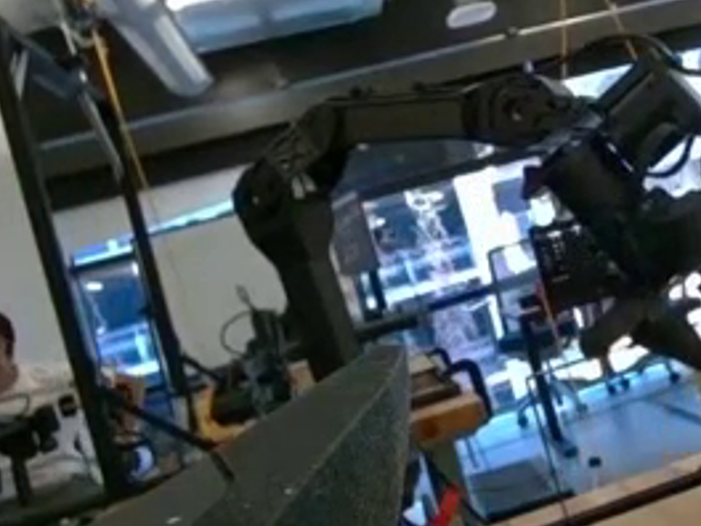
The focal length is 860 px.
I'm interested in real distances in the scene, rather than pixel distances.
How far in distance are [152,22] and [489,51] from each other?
5.759 ft

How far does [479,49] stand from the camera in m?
4.696

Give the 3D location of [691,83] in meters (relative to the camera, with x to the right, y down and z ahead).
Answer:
(0.239, -0.128, 0.581)

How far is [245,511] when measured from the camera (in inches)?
2.77

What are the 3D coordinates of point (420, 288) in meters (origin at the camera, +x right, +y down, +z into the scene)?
(0.364, 0.127, 4.441)

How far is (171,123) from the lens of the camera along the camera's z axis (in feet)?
15.746

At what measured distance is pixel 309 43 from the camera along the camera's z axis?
15.762 feet

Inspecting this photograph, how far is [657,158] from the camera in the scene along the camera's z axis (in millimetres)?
597

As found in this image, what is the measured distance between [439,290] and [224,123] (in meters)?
1.440

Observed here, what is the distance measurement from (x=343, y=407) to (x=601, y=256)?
0.590 m

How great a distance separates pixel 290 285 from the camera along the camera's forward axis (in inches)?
30.45

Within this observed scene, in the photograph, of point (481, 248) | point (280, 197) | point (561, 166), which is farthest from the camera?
point (481, 248)

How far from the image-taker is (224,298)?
4563 mm

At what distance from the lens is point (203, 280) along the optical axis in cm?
458.7

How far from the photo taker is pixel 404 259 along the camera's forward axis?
4471mm

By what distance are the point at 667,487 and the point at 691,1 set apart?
4445mm

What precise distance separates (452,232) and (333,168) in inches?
145.94

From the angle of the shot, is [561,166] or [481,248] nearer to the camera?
[561,166]

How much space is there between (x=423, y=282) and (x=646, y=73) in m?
3.872

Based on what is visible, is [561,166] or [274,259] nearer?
[561,166]

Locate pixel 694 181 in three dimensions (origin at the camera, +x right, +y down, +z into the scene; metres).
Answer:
(0.252, -0.060, 0.607)

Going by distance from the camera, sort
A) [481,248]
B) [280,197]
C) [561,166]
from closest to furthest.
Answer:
1. [561,166]
2. [280,197]
3. [481,248]
